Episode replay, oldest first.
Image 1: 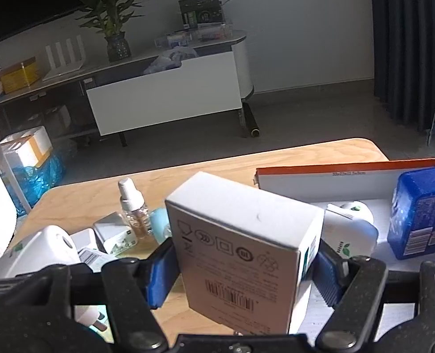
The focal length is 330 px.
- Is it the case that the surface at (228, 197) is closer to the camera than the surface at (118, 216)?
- Yep.
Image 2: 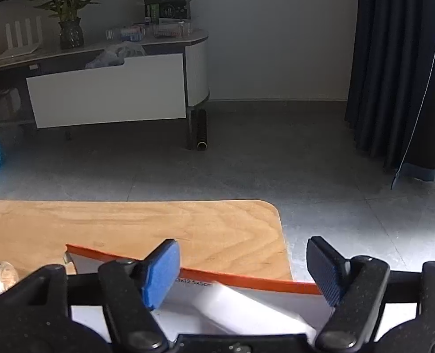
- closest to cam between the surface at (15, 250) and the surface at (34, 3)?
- The surface at (15, 250), by the look of it.
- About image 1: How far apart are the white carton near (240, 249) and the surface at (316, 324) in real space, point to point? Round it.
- Straight line: 19 cm.
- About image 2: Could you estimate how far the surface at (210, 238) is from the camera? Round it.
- I'd say 34 cm.
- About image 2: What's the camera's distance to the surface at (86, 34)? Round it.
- About 136 cm from the camera.
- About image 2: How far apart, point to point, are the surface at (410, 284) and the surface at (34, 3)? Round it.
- About 170 cm, straight-line.
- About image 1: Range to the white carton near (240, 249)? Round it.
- Around 11 cm.
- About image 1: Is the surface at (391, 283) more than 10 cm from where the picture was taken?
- Nope.
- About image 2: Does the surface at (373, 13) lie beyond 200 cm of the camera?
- Nope.
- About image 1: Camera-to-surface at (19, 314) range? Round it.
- 6 cm.
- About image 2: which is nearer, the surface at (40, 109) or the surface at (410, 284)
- That would be the surface at (410, 284).
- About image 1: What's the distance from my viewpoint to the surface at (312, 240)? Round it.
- Close to 10 cm.
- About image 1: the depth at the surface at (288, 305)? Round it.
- Roughly 11 cm.
